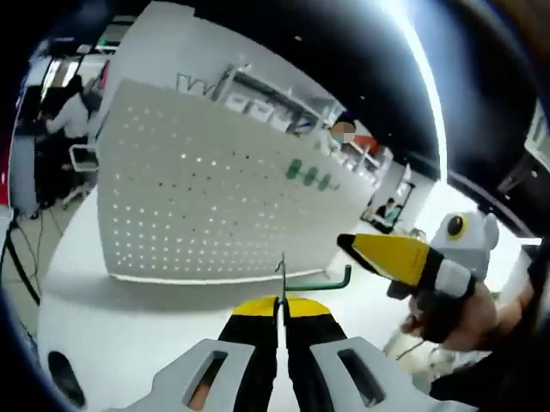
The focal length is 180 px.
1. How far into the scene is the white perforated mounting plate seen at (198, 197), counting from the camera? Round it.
Approx. 28 centimetres.
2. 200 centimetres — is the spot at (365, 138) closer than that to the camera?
Nope.
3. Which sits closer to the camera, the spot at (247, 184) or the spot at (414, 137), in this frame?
The spot at (247, 184).
